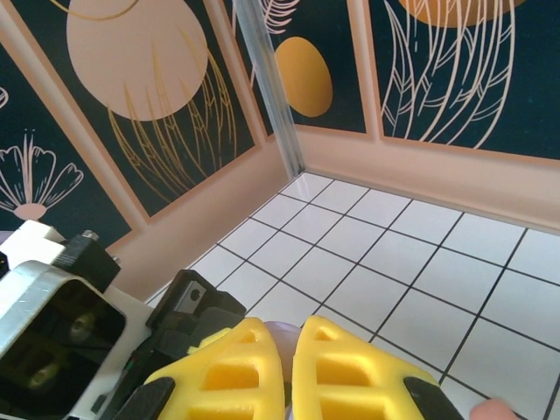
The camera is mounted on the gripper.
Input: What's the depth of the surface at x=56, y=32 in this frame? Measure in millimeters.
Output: 533 millimeters
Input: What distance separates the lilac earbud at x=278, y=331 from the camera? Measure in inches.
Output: 3.3 inches
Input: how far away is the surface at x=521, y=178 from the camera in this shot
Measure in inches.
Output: 21.9 inches
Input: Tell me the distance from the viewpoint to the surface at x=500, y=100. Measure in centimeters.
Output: 51.1 centimeters
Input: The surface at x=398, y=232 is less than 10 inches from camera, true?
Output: no
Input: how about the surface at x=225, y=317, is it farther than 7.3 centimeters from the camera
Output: yes
